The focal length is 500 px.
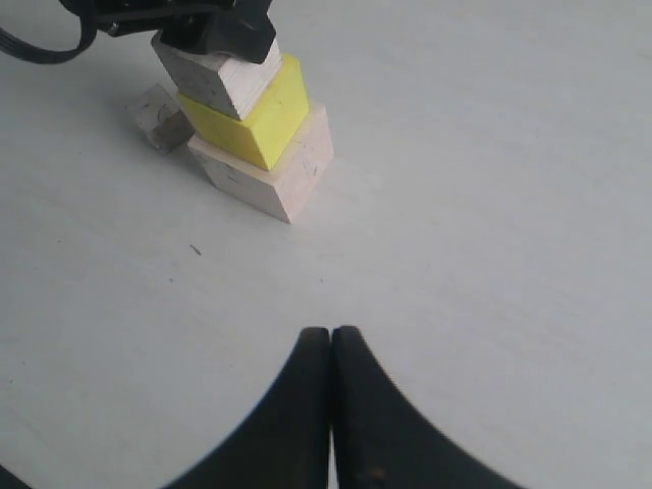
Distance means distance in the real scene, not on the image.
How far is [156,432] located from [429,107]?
0.360 metres

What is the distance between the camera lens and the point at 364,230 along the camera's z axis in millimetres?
429

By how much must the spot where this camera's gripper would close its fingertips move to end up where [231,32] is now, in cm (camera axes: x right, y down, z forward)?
(-4.9, -13.2, 13.8)

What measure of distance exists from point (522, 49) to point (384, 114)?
146 millimetres

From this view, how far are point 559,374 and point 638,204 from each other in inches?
6.13

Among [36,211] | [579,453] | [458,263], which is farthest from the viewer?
[36,211]

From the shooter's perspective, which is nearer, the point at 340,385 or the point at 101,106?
the point at 340,385

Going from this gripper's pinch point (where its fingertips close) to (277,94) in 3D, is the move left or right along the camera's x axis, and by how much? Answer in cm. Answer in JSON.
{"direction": "left", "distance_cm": 3.3}

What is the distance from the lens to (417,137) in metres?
0.458

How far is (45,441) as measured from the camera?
1.297 feet

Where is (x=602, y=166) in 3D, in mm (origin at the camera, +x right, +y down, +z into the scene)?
(233, -49, 426)

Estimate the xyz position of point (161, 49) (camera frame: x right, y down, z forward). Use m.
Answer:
(-0.094, -0.101, 0.290)

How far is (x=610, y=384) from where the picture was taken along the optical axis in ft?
1.190

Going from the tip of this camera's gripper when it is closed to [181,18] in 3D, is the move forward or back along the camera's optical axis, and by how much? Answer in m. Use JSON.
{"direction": "forward", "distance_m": 0.133}

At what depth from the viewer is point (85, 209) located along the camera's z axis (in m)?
0.471

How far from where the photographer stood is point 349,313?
40.4 centimetres

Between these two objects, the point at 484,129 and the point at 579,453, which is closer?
the point at 579,453

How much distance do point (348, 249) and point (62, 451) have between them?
273 mm

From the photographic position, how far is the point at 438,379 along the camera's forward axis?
377mm

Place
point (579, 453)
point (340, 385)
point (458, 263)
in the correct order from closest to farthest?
1. point (340, 385)
2. point (579, 453)
3. point (458, 263)

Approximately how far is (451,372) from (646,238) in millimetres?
188

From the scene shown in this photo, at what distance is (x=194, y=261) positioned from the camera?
1.438ft

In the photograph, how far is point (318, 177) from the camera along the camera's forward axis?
0.448 meters

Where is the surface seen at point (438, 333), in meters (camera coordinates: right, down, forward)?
(0.088, 0.084, 0.390)

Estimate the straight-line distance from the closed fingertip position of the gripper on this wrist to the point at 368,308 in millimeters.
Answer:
288

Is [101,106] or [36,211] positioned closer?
[36,211]

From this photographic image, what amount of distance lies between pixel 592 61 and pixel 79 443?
54.5cm
